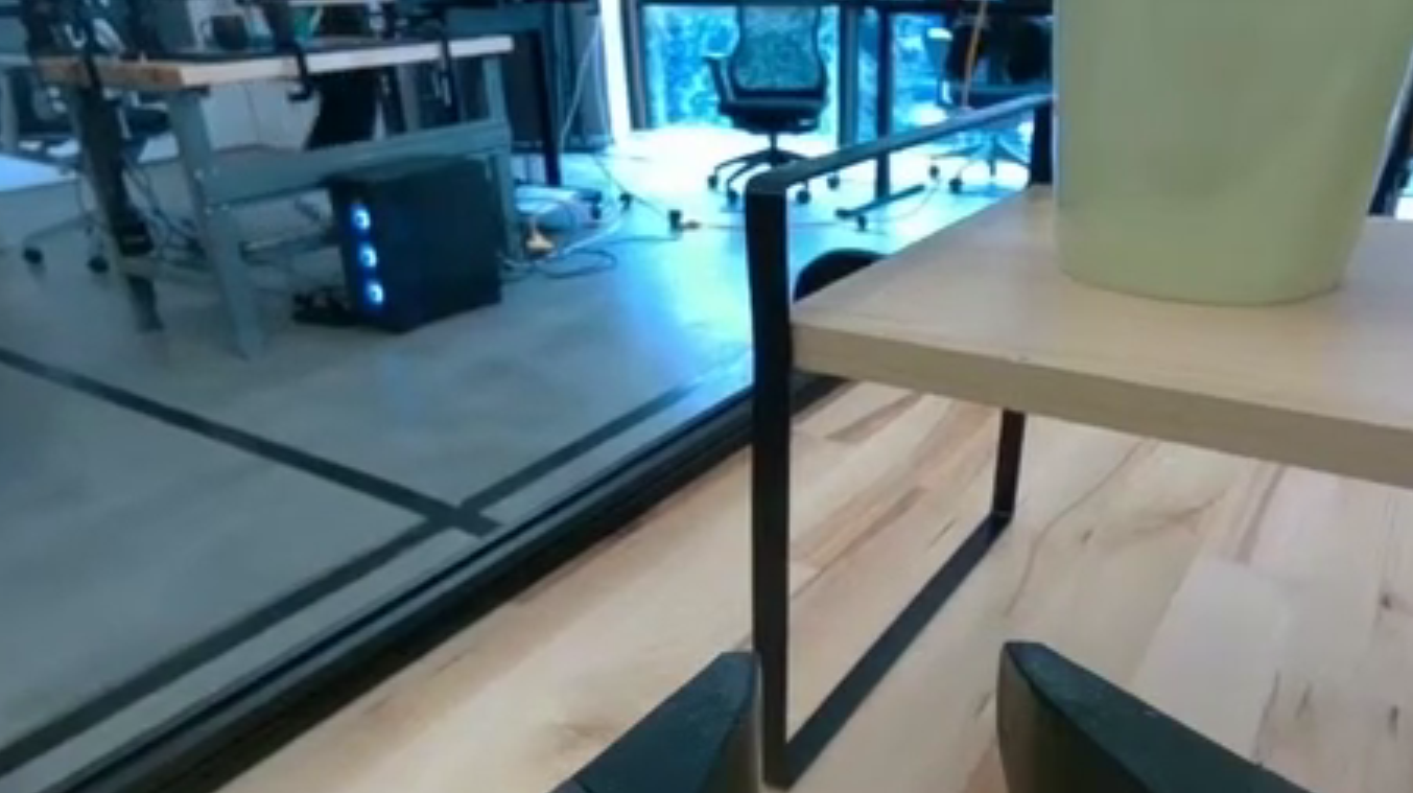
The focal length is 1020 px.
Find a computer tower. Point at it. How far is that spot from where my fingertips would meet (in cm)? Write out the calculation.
Where the fingertips would meet: at (874, 692), depth ≈ 11.0 cm
Computer tower: at (418, 217), depth ≈ 316.5 cm
Forward = object depth − fingertip depth = 316.5 − 11.0 = 305.5 cm
Right of the fingertips ≈ -114.4 cm
Down from the fingertips ≈ -94.7 cm
Total distance = √(forward² + right² + down²) = √(305.5² + (-114.4)² + (-94.7)²) = 339.7 cm
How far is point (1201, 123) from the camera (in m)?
0.238
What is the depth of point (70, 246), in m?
4.158
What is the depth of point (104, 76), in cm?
287.8
